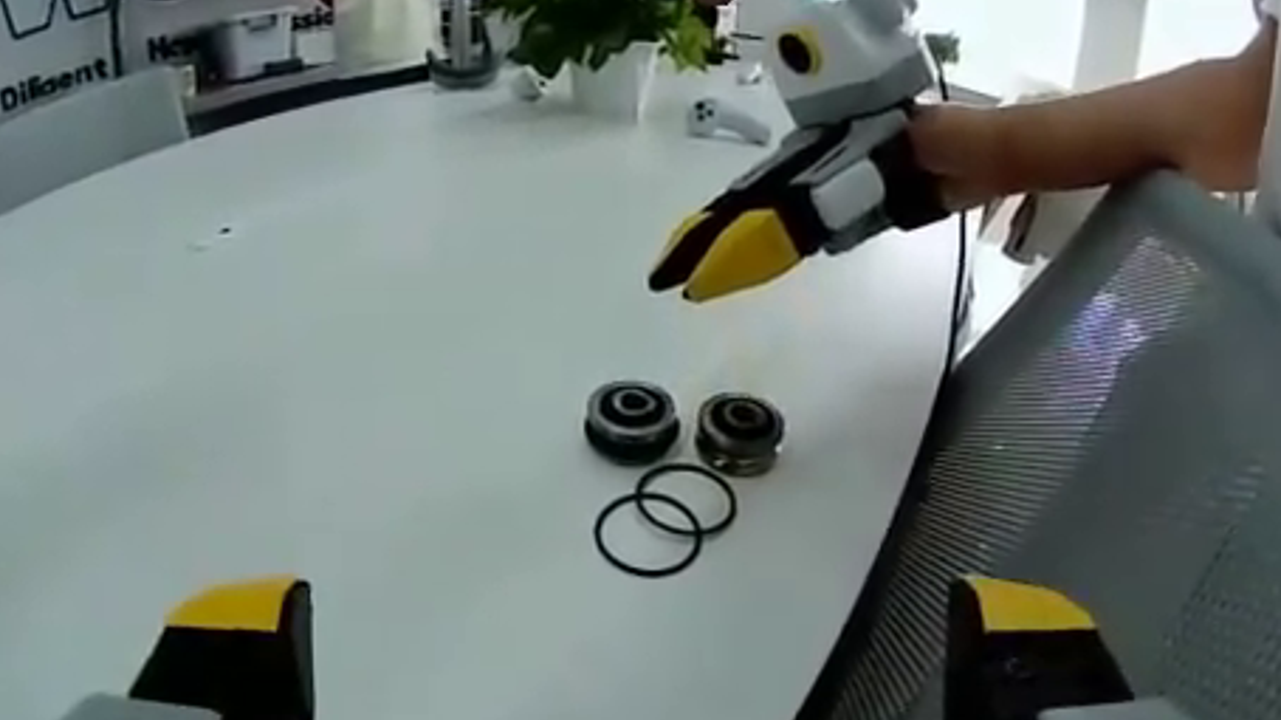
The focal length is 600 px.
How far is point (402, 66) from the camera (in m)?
1.361
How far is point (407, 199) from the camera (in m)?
0.555
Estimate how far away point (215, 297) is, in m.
0.364
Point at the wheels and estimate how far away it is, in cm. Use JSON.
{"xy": [636, 419], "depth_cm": 26.9}
